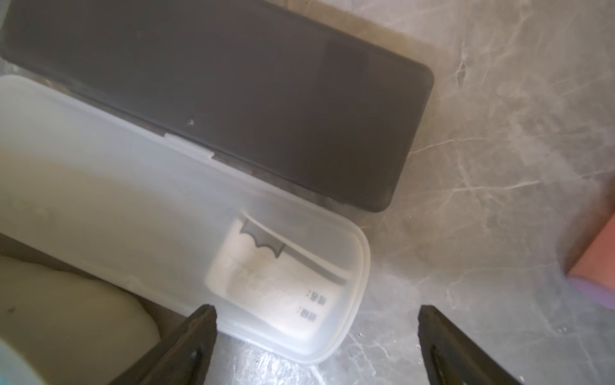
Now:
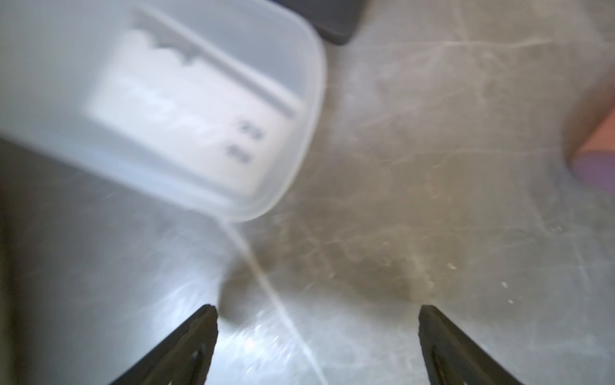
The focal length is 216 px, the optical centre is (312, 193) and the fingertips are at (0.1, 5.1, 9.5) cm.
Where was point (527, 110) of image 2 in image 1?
[525, 235]
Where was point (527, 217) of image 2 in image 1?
[535, 321]
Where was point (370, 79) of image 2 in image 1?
[397, 220]
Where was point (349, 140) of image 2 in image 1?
[383, 265]
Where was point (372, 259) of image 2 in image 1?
[407, 359]
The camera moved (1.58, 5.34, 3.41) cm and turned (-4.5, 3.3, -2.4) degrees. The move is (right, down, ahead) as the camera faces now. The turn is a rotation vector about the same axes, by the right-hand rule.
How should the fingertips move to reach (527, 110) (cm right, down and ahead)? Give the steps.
In image 1: (525, 235)
Lens distortion: small, but non-square pixels can throw off triangulation
Estimated depth ≈ 10.0 cm
Right of the camera ≈ 10.0 cm
Down from the camera ≈ -3.6 cm
From the fingertips = (right, down, depth) − fingertips = (10.0, -3.6, 10.0) − (0.1, 5.1, 9.5) = (9.9, -8.7, 0.5) cm
Between the fingers? no
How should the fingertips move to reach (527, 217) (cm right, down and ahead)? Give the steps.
In image 1: (535, 321)
Lens distortion: small, but non-square pixels can throw off triangulation
Estimated depth ≈ 10.4 cm
Right of the camera = (x − centre x) × depth / focal length = (527 − 312) × 10.4 / 216 = 10.4 cm
Down from the camera = (y − centre y) × depth / focal length = (217 − 193) × 10.4 / 216 = 1.2 cm
From the fingertips = (right, down, depth) − fingertips = (10.4, 1.2, 10.4) − (0.1, 5.1, 9.5) = (10.3, -3.9, 0.9) cm
Between the fingers? no
